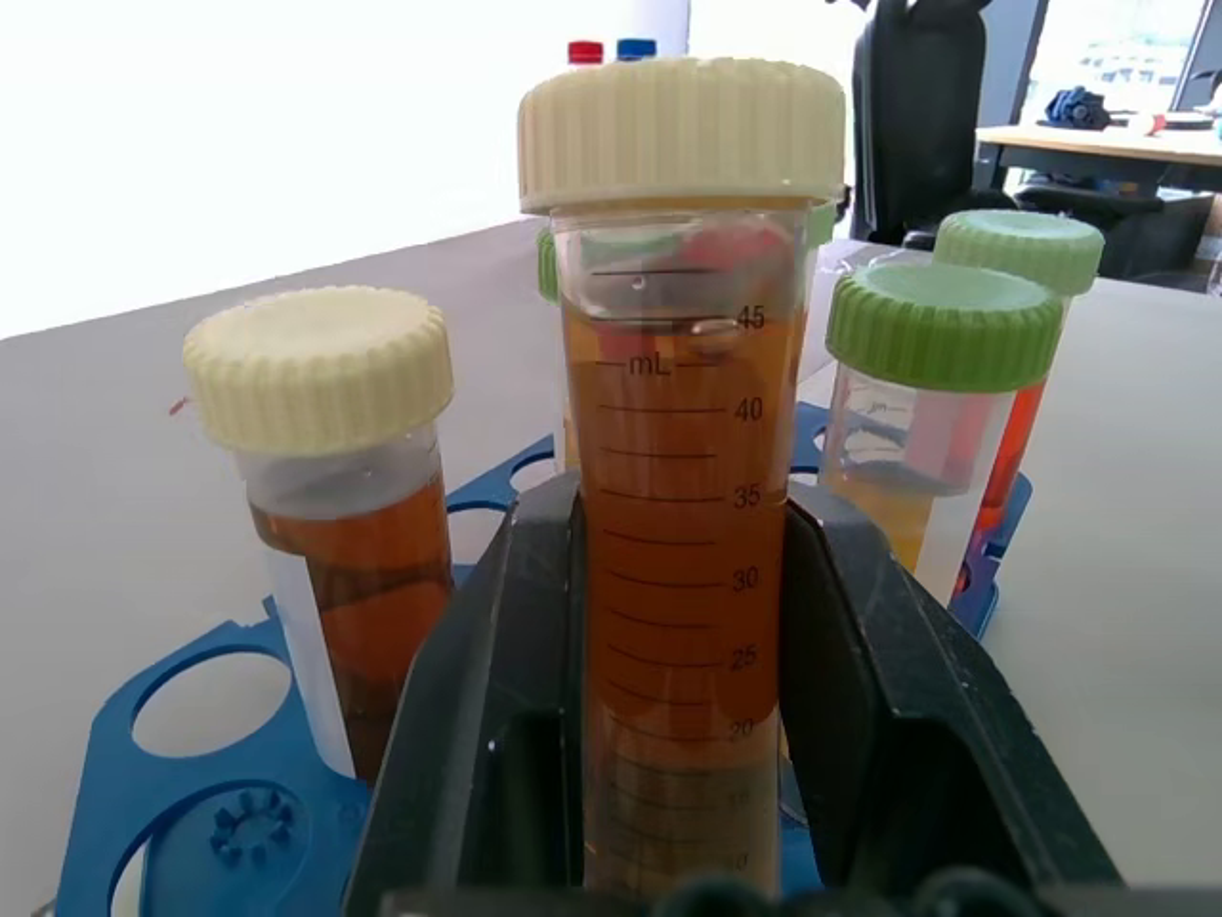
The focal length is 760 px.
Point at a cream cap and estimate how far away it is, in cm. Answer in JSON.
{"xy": [329, 371], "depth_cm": 10.1}
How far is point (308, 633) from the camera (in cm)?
12.2
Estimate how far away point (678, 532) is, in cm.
8.0
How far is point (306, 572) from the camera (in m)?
0.115
